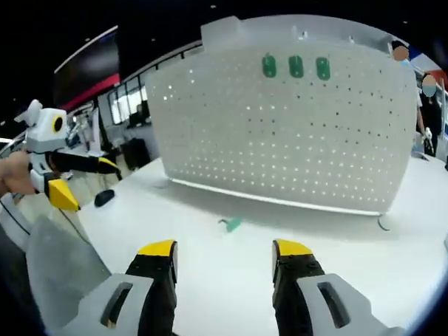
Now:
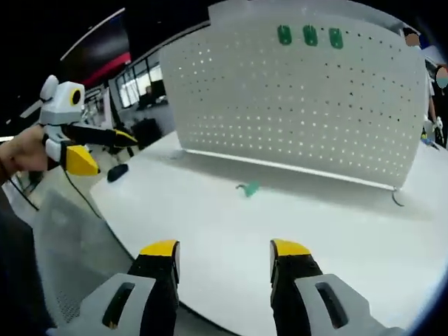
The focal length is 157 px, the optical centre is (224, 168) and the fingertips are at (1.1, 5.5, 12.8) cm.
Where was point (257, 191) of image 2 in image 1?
[239, 226]
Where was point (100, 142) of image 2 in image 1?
[83, 169]
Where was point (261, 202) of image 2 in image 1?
[243, 237]
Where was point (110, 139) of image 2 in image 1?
[93, 166]
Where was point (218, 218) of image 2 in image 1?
[201, 253]
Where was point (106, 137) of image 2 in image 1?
[89, 164]
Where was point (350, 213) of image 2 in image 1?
[333, 242]
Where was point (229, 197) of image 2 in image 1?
[212, 232]
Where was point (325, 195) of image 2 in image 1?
[307, 226]
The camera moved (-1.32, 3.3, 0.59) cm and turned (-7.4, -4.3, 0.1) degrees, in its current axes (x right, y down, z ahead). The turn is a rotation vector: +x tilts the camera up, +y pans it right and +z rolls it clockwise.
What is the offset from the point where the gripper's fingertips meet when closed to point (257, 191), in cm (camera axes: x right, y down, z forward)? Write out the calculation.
Match in image 1: (239, 226)
Lens distortion: too large to triangulate
Depth by eye ≈ 33.2 cm
Right of the camera = (x - centre x) · depth / focal length = (257 - 224) · 33.2 / 157 = 7.0 cm
Down from the camera = (y - centre y) · depth / focal length = (191 - 168) · 33.2 / 157 = 4.9 cm
Offset = (right, down, depth) - fingertips = (7.0, 4.9, 33.2) - (1.1, 5.5, 12.8) = (5.9, -0.6, 20.4) cm
Is that point where the fingertips would close? no
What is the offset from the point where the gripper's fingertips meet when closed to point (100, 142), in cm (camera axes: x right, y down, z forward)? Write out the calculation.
Match in image 1: (83, 169)
Lens distortion: too large to triangulate
Depth by eye ≈ 20.3 cm
Right of the camera ≈ -21.3 cm
Down from the camera ≈ -4.6 cm
Offset = (right, down, depth) - fingertips = (-21.3, -4.6, 20.3) - (1.1, 5.5, 12.8) = (-22.4, -10.1, 7.5) cm
Is that point where the fingertips would close? no
